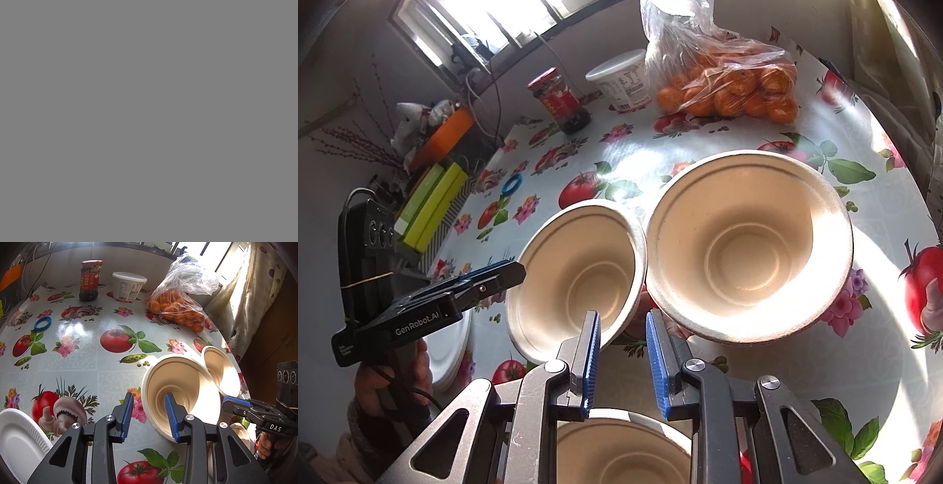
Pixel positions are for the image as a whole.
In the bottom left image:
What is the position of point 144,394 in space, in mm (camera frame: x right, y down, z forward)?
(-4, 31, 127)

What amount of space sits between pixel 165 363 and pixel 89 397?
0.12m

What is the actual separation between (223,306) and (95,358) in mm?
700

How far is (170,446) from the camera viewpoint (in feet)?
0.47

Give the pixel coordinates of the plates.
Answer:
(16, 443)

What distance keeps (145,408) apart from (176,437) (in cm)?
5.8

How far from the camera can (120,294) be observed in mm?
308

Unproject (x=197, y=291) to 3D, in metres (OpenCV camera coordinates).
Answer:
(0.139, -0.216, 0.252)

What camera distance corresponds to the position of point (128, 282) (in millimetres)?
270

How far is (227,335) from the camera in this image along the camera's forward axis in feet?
1.69

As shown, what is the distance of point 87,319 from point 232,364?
0.38m

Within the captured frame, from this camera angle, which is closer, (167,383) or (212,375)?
(167,383)

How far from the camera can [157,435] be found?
0.15 metres

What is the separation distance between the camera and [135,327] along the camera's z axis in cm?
26.8

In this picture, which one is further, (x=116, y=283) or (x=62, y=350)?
(x=116, y=283)

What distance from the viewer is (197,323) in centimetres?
33.5

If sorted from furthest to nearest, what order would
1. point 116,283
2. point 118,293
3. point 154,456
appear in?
point 118,293, point 116,283, point 154,456

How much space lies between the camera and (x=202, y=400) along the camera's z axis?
0.18 meters
